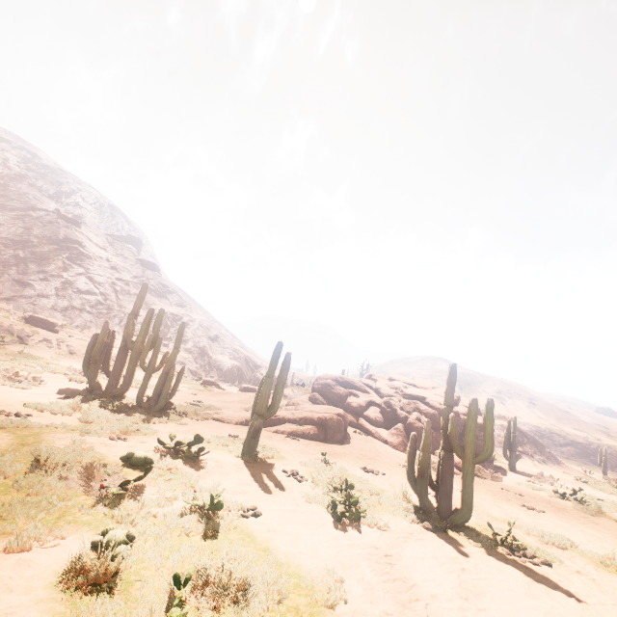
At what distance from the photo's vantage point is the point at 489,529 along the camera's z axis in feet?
24.9

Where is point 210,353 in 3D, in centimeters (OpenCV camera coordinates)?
(-1446, 663, 4559)

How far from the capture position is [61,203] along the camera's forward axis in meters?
64.2

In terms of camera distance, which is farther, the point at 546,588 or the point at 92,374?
the point at 92,374

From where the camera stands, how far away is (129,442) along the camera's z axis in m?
7.77

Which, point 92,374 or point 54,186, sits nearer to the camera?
point 92,374

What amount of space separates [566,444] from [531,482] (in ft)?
144

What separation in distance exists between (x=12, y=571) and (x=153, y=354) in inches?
415

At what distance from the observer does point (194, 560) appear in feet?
12.2

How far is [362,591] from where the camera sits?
4012 mm

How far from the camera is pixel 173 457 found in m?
7.37

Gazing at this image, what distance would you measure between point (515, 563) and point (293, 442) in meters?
8.30

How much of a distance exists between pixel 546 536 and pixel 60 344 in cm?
3016

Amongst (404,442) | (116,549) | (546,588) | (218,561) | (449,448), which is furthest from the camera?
(404,442)

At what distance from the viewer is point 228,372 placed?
4556cm

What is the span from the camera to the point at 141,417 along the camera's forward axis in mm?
10484

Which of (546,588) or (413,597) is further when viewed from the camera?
(546,588)

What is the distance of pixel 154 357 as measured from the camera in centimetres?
1298

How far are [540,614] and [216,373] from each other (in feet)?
140

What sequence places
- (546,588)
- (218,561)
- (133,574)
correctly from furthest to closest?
(546,588)
(218,561)
(133,574)

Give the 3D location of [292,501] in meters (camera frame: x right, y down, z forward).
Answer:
(-0.34, 4.16, 6.64)

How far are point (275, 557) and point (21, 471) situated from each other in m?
4.42

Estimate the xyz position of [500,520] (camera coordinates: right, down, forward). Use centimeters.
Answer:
(543, 598, 871)
